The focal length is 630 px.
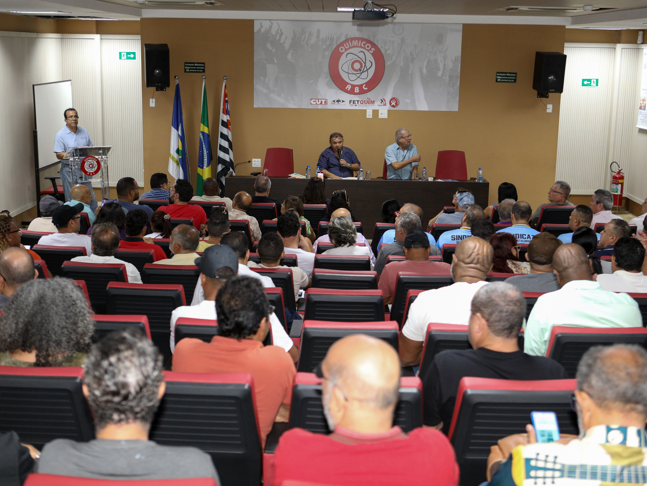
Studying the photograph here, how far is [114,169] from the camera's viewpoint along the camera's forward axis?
12039 millimetres

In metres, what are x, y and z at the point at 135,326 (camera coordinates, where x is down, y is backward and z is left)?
(0.36, -2.74, 0.82)

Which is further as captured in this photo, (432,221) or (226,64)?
(226,64)

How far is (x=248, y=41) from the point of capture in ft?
32.9

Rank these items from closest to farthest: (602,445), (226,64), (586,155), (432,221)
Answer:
(602,445), (432,221), (226,64), (586,155)

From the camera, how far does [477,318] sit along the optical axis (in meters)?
2.37

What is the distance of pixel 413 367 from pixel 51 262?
276cm

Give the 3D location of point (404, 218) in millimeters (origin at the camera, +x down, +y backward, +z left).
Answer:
(-189, -4934, -632)

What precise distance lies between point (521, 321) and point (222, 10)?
8647 mm

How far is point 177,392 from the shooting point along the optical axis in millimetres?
2028

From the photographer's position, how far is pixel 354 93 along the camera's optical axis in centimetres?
1014

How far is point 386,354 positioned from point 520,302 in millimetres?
960

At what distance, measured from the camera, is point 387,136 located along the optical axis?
10299 mm

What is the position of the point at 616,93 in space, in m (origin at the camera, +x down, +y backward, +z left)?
(-2.76, -11.57, -5.41)

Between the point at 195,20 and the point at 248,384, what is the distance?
29.7ft

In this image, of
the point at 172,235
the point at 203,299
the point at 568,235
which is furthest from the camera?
the point at 568,235

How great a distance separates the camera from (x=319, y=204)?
24.9 feet

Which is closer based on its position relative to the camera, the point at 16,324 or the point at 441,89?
the point at 16,324

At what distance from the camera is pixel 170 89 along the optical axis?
10.2 m

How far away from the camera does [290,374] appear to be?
241cm

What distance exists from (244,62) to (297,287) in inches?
260

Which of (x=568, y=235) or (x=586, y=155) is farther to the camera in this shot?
(x=586, y=155)

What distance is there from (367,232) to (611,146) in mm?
5701
